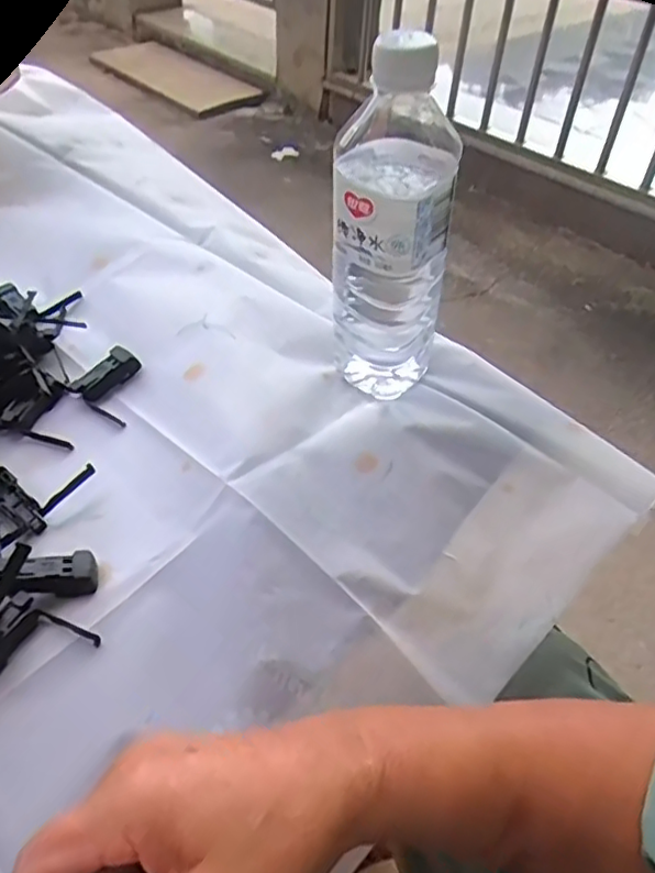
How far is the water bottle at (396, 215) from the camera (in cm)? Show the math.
Edge pixels: (417, 30), (365, 393)
Actual size ≈ 21.9 cm
Size in the image = √((417 − 365)² + (393 − 30)²) = 367 px
Focal length ≈ 670 px
Distance = focal length × actual size / size in the image = 670 × 21.9 / 367 = 40.0 cm
